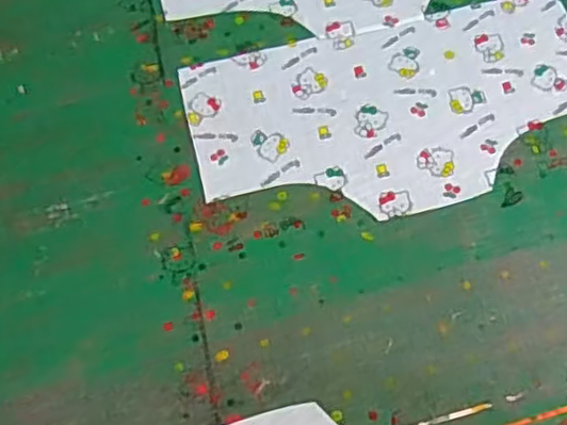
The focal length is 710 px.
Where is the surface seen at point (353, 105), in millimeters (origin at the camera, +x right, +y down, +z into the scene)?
(57, -86, 562)

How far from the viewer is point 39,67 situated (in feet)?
1.96

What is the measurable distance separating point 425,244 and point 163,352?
0.20m

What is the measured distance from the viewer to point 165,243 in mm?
531

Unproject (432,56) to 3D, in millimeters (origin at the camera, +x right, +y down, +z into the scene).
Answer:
(123, -129, 571)

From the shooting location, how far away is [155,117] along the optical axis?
57.0 cm

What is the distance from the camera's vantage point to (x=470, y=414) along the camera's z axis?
1.533 feet

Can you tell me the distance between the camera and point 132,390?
49.3 centimetres

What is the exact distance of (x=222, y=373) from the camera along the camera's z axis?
49.1cm

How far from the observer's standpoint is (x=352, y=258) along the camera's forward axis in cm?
51.3

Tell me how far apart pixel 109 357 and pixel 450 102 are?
1.026ft

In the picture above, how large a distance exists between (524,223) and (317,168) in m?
0.16

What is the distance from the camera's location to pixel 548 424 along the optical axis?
1.495ft

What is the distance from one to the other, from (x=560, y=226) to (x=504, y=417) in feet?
0.47

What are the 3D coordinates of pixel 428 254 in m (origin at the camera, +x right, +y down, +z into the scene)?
(0.107, 0.030, 0.514)

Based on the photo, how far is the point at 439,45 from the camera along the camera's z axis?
0.58 meters

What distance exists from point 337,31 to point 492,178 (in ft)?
0.60
